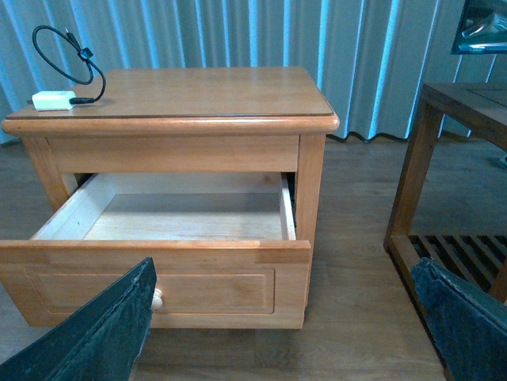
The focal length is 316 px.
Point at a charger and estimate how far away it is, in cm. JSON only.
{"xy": [53, 100], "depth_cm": 45.9}
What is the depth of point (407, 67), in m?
1.375
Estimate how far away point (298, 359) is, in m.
0.639
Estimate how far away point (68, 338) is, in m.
0.067
